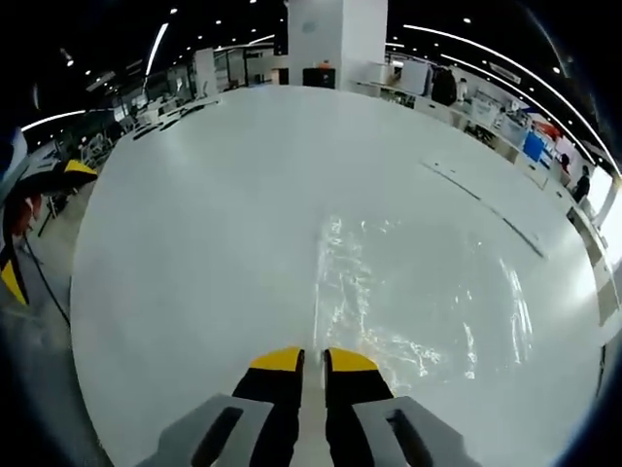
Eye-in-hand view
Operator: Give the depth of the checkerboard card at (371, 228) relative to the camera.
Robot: I'd need a view that shows the checkerboard card, and this one doesn't.
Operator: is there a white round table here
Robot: Yes.
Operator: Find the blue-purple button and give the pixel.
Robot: The camera can't see the blue-purple button from here.
